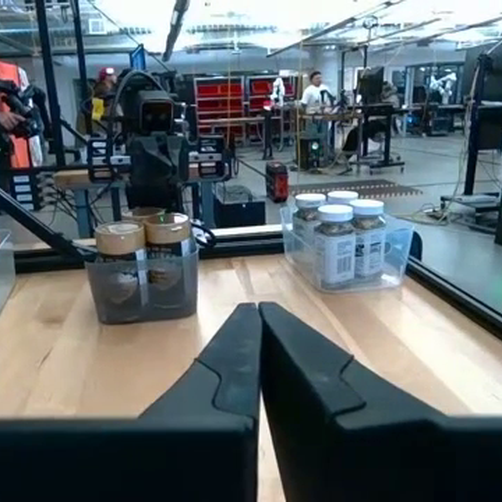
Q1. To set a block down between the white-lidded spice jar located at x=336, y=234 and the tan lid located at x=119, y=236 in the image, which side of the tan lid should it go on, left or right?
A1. right

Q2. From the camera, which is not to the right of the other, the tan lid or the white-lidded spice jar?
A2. the tan lid

